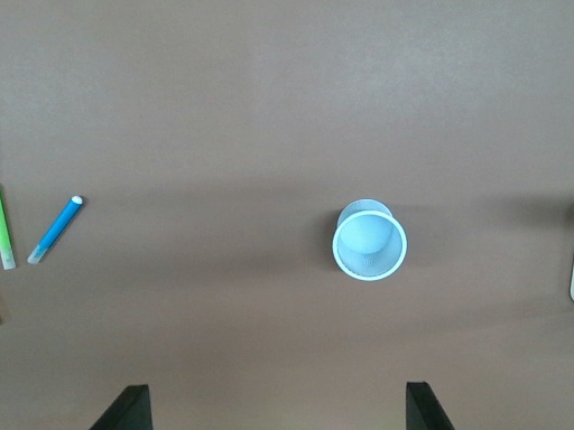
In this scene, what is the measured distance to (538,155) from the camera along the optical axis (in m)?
0.580

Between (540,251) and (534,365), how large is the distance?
187mm

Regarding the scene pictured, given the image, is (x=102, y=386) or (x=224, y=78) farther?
(x=102, y=386)

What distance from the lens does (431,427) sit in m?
0.114

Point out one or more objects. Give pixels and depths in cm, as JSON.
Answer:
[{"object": "blue cup", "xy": [369, 241], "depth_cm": 61.8}]

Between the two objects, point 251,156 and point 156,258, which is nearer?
point 251,156

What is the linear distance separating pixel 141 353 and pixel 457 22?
67.3 centimetres

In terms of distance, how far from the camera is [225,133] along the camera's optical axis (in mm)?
615

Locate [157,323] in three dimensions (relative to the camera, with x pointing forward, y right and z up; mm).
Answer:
(689, -205, -172)

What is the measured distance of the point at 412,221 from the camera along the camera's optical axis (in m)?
0.616

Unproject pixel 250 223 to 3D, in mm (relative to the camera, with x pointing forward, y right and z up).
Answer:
(639, -53, -13)

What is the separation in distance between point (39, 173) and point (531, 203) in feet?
2.333

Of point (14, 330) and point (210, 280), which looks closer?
point (210, 280)

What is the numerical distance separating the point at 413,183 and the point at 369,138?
0.289 feet

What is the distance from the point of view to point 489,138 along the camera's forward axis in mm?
582

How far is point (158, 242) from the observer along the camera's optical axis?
0.660 metres

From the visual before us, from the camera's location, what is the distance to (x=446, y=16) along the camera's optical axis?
0.555m

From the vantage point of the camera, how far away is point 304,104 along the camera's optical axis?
59.6 centimetres
